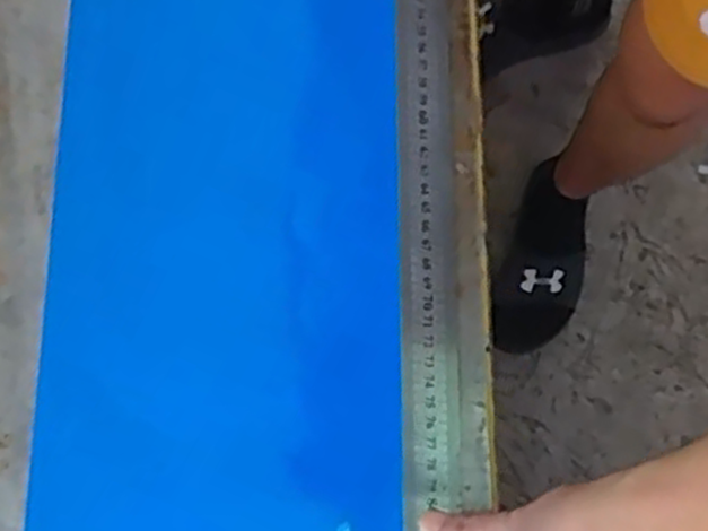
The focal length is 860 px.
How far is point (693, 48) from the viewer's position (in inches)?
25.18

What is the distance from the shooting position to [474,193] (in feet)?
1.457

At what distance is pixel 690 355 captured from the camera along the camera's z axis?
1.142 metres

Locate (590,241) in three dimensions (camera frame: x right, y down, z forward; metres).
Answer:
(0.329, -0.032, 1.189)

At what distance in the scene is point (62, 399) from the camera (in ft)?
1.442

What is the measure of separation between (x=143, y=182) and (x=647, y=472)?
0.347m

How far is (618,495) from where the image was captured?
0.954ft

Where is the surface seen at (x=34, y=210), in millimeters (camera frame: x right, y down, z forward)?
(-166, -28, 453)

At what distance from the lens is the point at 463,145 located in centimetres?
45.1

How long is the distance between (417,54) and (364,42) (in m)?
0.287

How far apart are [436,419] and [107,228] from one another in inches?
8.44

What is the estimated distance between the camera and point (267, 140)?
2.046 ft

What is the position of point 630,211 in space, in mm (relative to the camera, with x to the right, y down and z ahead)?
(391, -74, 1209)

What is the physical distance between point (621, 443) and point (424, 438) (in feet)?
2.626

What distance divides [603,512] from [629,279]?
942mm

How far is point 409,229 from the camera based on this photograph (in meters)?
0.442

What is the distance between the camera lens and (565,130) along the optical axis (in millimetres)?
1215
